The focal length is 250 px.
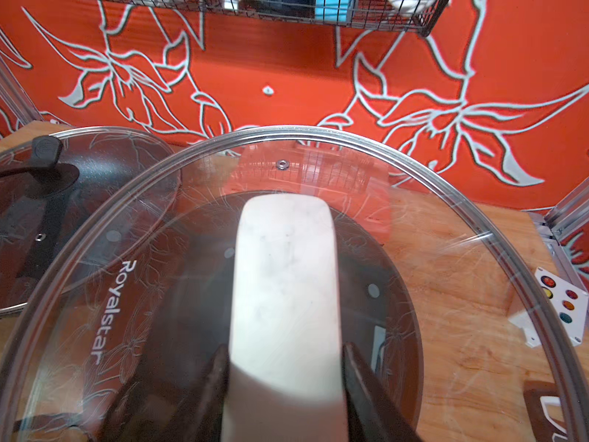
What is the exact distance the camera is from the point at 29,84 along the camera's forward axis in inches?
21.78

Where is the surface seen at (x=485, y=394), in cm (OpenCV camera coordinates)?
(21.6, 18.4, 29.1)

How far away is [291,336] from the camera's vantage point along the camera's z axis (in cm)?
8.5

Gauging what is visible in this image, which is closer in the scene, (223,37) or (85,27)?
(223,37)

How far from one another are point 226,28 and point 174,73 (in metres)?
0.144

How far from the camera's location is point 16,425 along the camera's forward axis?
0.120m

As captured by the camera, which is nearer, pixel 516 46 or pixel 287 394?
pixel 287 394

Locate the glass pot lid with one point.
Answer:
[439,267]

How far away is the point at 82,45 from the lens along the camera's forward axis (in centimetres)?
46.3

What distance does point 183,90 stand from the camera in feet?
1.592

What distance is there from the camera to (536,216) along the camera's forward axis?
490 millimetres

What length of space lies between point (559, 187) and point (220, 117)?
64.9 cm

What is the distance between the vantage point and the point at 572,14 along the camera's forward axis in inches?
12.04

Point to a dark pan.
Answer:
[362, 260]

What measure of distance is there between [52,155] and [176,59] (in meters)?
0.266

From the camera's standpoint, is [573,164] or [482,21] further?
[573,164]

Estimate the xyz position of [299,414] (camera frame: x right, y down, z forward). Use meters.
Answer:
(0.001, 0.056, 0.078)

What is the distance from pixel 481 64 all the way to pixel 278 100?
0.316 m

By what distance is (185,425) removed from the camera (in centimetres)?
6.2
